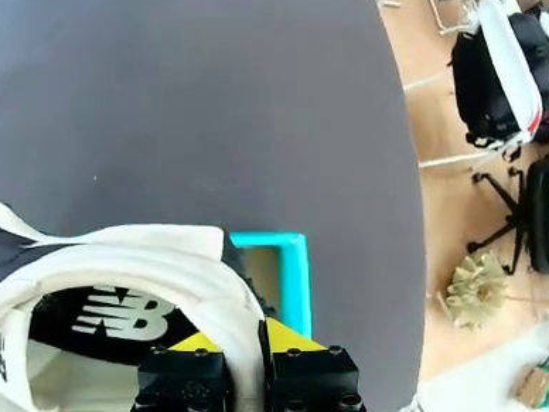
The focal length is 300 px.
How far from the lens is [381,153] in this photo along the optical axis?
43.5cm

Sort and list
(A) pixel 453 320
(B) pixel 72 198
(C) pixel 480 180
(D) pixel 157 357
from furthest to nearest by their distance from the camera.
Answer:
(C) pixel 480 180, (A) pixel 453 320, (B) pixel 72 198, (D) pixel 157 357

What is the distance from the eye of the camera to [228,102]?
1.353ft

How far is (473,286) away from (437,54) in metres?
1.25

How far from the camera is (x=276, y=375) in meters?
0.07

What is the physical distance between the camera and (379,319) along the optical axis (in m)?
0.41

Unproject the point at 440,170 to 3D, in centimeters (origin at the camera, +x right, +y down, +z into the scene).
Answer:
(81.1, -16.9, 128.9)

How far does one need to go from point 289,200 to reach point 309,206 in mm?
29

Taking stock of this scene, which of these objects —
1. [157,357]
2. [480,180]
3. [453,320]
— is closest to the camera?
[157,357]

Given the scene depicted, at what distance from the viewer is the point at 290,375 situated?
2.87 inches

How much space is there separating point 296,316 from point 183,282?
0.720 feet

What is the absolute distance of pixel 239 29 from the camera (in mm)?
426

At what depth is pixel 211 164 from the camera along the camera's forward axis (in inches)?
15.82

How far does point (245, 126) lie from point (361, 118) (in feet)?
0.59

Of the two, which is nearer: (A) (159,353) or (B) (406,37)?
(A) (159,353)

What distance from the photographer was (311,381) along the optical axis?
0.235 ft

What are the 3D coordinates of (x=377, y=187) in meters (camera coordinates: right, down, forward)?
(0.154, -0.027, 0.430)

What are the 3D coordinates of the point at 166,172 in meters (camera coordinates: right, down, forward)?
(-0.149, -0.047, 0.393)

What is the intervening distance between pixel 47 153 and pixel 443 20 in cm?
210.5

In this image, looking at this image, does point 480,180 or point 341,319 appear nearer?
point 341,319

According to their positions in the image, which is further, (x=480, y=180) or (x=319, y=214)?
(x=480, y=180)

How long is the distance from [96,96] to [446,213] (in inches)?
56.44

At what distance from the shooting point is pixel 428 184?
1274mm
